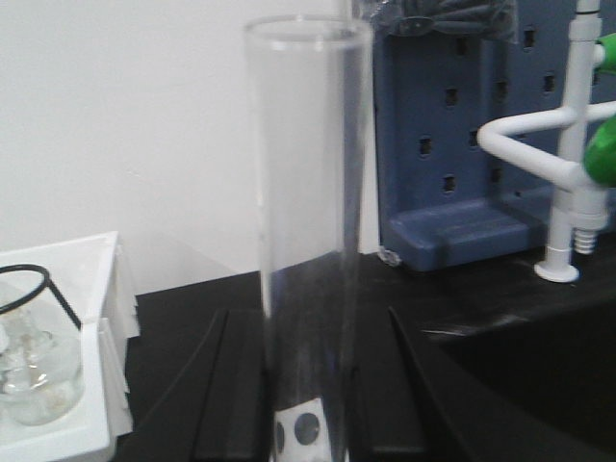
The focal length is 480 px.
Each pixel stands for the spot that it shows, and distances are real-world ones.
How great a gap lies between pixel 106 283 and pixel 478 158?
47.5 centimetres

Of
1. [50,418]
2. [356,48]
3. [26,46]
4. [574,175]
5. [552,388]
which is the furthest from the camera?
[552,388]

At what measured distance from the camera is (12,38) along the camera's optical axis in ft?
1.57

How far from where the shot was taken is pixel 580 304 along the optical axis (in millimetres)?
512

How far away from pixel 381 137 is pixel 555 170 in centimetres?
26.2

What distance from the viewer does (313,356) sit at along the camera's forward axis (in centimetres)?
9.1

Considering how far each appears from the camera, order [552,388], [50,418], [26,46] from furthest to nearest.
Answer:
[552,388], [26,46], [50,418]

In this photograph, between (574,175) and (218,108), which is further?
(218,108)

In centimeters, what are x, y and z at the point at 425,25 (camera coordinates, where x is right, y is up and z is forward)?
(12.0, 19.2, 48.1)

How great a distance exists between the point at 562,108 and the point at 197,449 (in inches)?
20.25

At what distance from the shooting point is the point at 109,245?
1.572 feet

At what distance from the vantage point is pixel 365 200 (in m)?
0.63

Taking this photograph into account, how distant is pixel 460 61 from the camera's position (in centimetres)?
57.2

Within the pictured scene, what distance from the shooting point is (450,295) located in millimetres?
541

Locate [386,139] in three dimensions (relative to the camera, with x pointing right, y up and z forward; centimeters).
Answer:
(9.8, 9.6, 58.8)

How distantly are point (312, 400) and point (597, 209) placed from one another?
314 mm

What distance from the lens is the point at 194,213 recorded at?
0.59m

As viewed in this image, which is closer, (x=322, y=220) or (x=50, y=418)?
(x=322, y=220)

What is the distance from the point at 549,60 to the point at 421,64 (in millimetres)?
176

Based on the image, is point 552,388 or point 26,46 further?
point 552,388

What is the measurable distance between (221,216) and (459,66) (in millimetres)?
344

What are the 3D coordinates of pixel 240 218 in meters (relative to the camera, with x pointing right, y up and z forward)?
(-0.085, -0.002, 0.608)

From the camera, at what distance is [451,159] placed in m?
0.62
